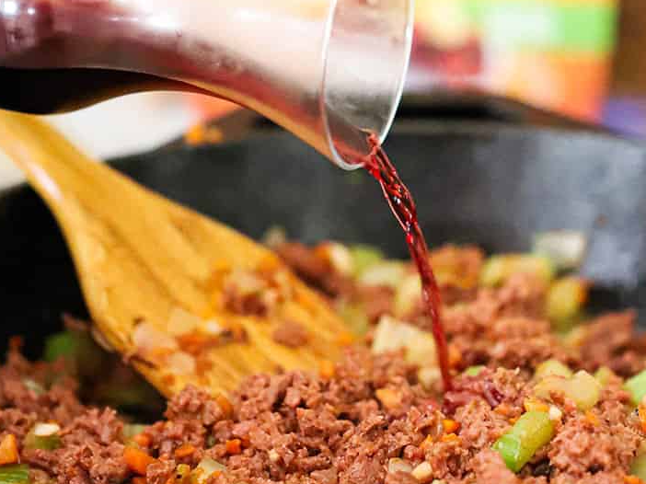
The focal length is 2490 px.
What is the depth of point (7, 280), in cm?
63.3
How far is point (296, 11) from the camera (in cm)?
52.7
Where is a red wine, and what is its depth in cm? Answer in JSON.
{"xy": [414, 246], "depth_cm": 58.8}
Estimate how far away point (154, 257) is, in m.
0.627
